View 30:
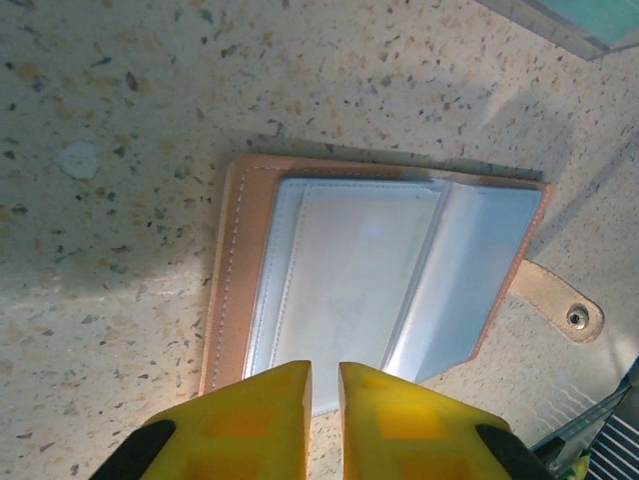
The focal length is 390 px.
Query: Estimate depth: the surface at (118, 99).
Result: 3.2 in.
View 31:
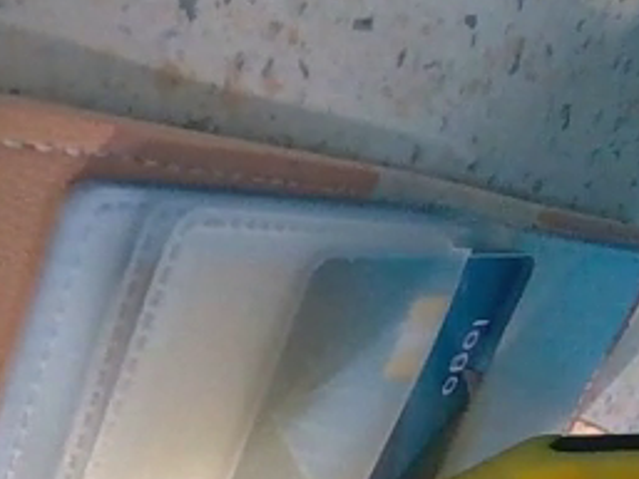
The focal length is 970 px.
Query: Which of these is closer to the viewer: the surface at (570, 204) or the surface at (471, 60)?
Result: The surface at (471, 60).
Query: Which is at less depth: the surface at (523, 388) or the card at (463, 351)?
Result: The card at (463, 351).
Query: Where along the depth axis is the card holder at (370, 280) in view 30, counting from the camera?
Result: 5.3 in.
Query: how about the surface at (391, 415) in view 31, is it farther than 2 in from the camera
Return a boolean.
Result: True
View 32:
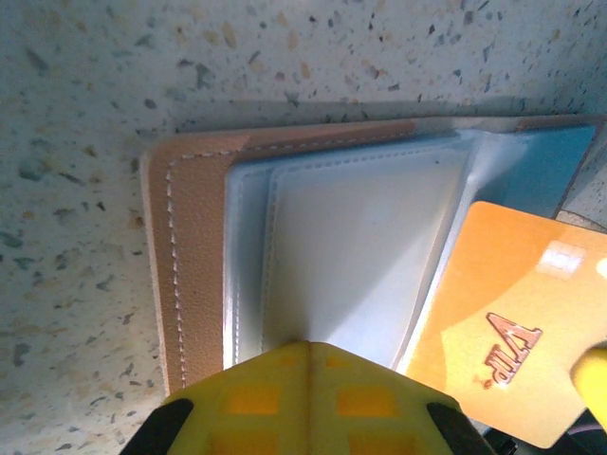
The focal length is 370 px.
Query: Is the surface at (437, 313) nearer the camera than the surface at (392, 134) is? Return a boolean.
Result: False
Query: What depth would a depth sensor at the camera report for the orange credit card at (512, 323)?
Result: 4.3 in.
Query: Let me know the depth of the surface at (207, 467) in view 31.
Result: 3.9 in.
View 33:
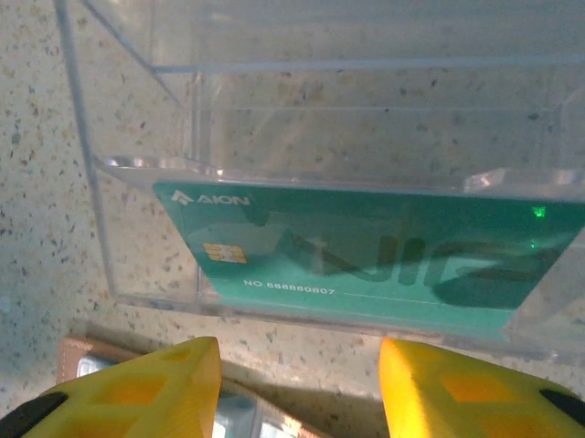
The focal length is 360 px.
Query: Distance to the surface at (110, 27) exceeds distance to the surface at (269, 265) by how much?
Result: 1.3 in.
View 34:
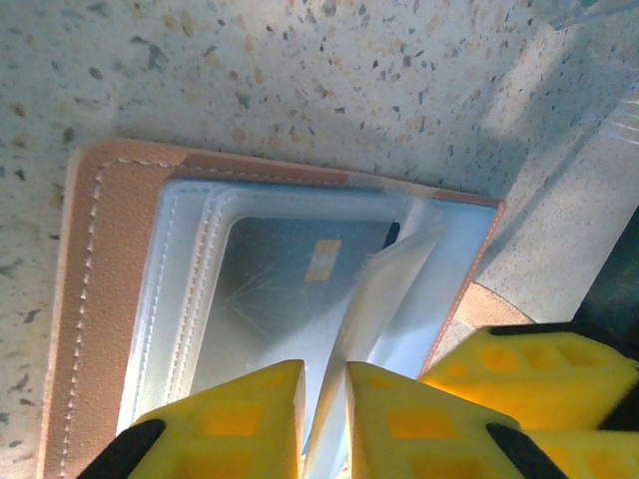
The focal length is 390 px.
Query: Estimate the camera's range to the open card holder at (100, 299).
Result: 2.6 in.
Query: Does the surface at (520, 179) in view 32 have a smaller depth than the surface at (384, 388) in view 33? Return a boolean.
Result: False
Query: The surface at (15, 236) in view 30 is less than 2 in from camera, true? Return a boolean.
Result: False
